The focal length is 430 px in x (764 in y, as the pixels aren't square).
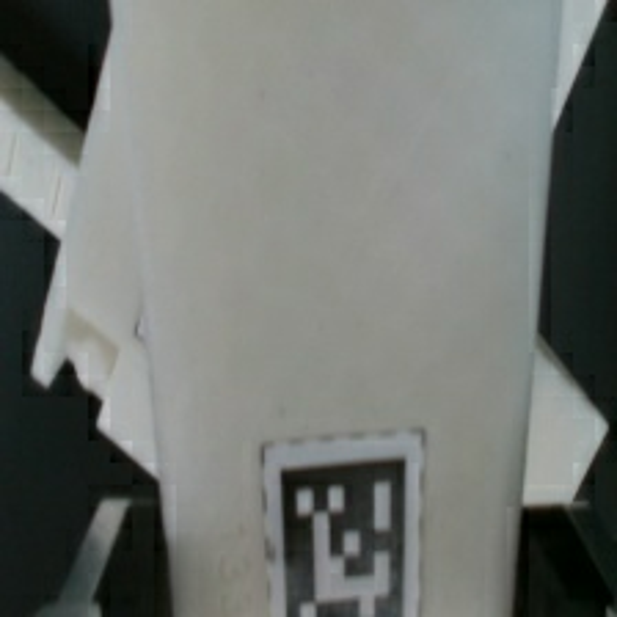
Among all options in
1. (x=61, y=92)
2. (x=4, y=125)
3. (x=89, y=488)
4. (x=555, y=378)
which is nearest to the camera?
(x=555, y=378)

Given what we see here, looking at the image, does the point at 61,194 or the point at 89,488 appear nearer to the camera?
the point at 61,194

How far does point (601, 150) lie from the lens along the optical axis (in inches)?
9.09

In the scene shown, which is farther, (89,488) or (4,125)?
(89,488)

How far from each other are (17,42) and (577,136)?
0.917ft

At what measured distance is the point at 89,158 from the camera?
88 mm

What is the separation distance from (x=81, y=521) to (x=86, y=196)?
0.207m

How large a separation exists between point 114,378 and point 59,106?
6.13 inches

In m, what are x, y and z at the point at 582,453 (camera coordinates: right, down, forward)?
(0.064, 0.020, 0.104)

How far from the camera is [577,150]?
0.754 ft

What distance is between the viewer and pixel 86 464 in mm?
249

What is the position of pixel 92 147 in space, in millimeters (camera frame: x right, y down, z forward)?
(-44, -18, 88)

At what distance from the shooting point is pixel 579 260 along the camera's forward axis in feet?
0.794

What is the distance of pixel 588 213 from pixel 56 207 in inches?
10.40

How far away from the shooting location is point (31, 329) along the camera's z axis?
232 mm

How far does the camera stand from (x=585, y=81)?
223 mm

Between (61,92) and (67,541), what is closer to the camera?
(61,92)

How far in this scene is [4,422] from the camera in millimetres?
240

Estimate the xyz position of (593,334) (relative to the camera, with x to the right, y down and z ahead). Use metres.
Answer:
(0.161, 0.010, 0.251)

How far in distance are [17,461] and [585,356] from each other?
1.069 ft

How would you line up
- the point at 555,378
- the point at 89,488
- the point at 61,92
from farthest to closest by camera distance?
the point at 89,488
the point at 61,92
the point at 555,378

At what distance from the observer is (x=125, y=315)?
0.306ft

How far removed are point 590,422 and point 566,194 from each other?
0.157m
